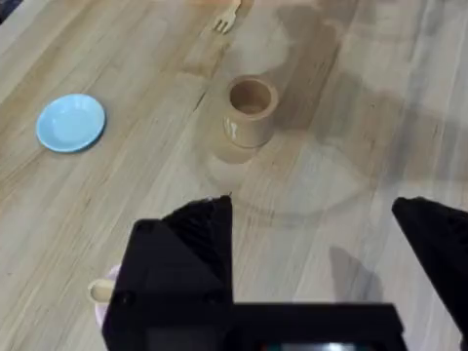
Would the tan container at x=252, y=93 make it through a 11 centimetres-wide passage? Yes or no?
Yes.
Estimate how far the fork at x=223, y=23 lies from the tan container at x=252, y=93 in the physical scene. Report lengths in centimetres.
16 centimetres.
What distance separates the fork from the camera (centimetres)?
48 centimetres.
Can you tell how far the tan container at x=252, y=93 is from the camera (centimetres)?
39 centimetres.
